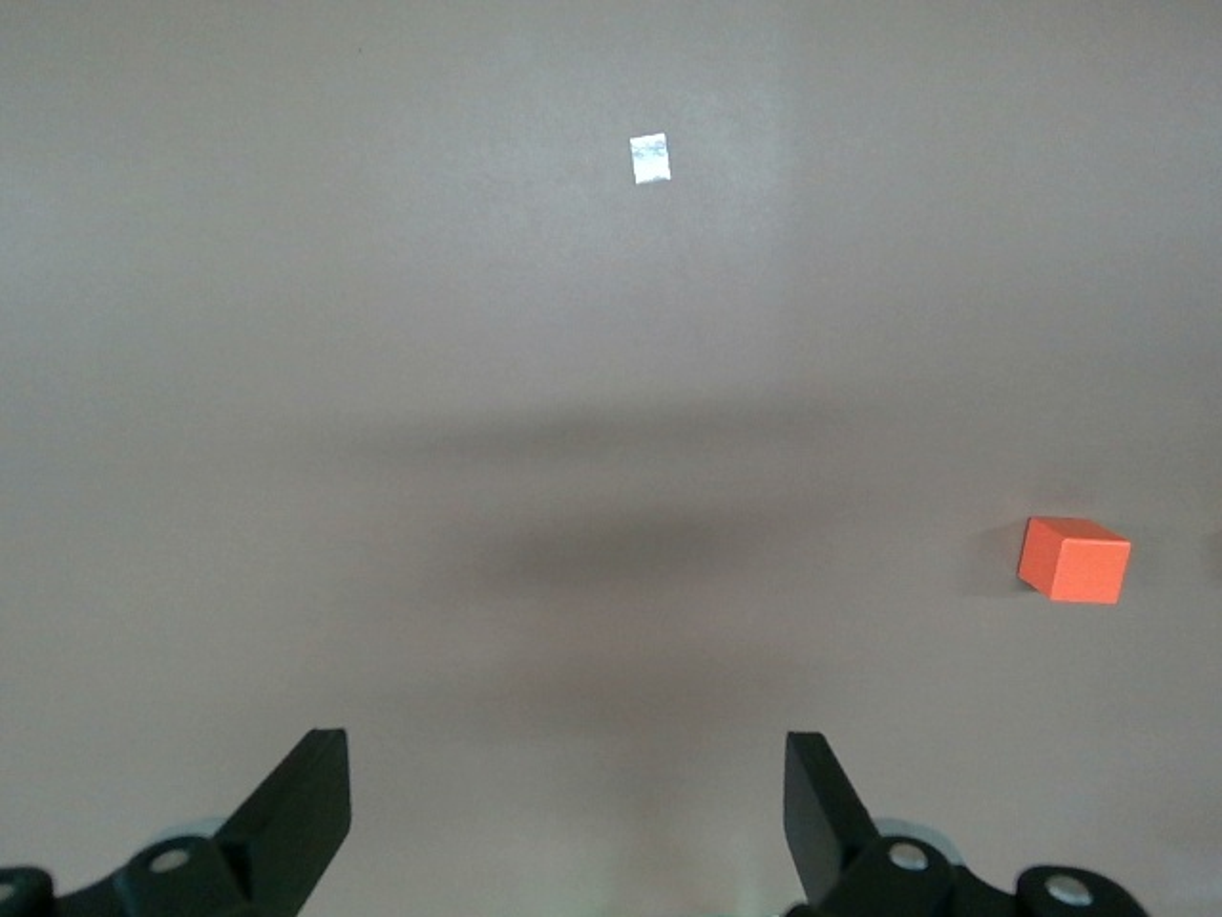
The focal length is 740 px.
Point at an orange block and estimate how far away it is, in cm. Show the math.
Position in the image: (1074, 560)
Opposite edges: (1066, 602), (1081, 521)
Apparent size = √((1081 − 1066)² + (602 − 521)²) = 82 px
Real size ≈ 6.1 cm
Depth = focal length × real size ÷ apparent size = 740 × 6.1 ÷ 82 = 55.0 cm
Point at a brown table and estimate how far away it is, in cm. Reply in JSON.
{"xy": [573, 383], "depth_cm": 54.0}
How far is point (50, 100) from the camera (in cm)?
49.2
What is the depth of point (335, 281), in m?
0.522
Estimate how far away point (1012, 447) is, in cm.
55.2
